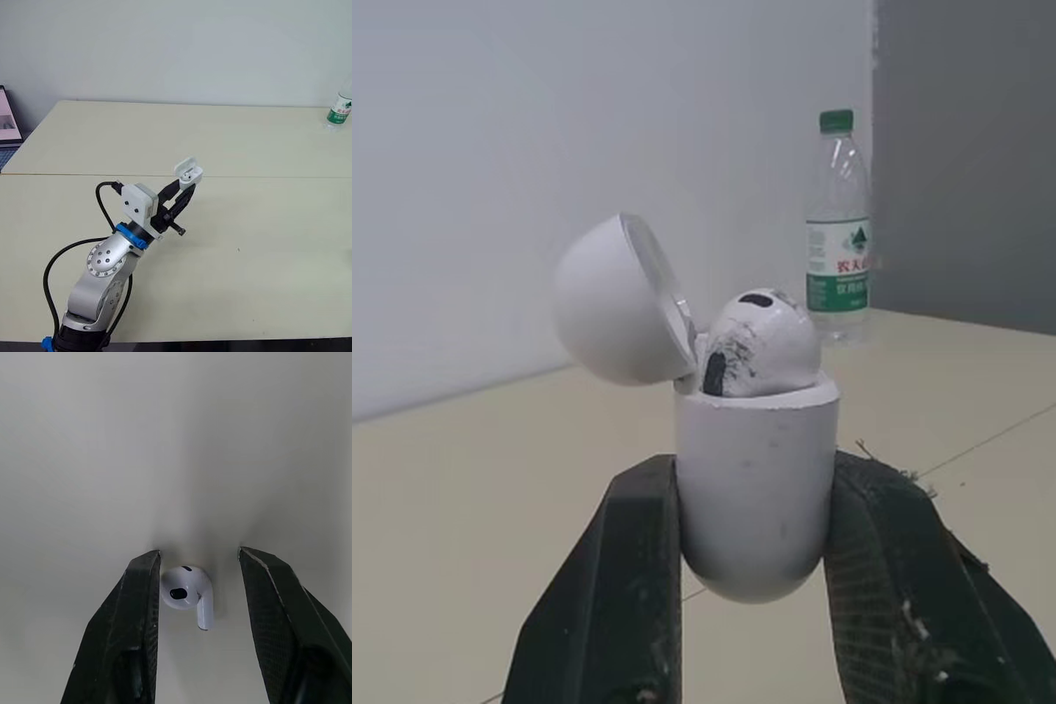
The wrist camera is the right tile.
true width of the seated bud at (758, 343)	14 mm
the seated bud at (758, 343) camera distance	80 mm
